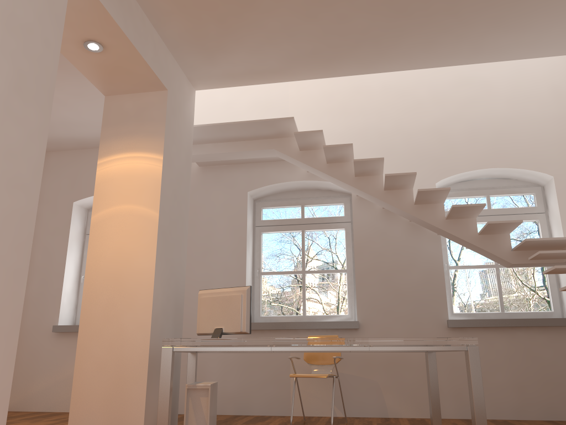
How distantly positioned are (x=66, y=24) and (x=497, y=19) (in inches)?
138

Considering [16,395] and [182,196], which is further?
[16,395]

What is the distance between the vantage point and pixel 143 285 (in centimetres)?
404

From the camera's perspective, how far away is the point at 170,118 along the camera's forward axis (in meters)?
4.57

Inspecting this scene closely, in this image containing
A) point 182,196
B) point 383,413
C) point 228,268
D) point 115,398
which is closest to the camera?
point 115,398

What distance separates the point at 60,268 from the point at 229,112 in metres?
3.00

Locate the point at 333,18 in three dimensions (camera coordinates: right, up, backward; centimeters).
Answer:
(43, 166, -419)

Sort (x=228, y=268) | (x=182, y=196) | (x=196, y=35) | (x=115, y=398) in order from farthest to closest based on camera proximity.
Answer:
(x=228, y=268)
(x=182, y=196)
(x=196, y=35)
(x=115, y=398)

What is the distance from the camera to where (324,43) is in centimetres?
453

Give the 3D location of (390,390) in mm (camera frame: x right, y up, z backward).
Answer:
(1156, -1917, -5271)

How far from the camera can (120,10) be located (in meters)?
3.70

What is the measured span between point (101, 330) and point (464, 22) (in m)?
4.02

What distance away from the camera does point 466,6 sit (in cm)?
406

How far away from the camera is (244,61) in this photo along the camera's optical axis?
15.7 feet

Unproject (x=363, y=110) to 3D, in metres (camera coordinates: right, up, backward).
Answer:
(1.03, 1.29, -6.24)

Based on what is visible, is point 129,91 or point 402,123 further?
point 402,123

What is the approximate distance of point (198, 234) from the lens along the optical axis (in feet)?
20.2

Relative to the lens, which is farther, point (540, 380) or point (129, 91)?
point (540, 380)

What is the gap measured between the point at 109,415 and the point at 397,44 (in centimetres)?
401

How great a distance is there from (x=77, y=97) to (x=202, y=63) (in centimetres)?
163

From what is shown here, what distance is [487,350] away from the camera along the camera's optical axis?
206 inches

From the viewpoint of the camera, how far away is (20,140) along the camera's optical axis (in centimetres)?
254

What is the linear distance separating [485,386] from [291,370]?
2065 millimetres
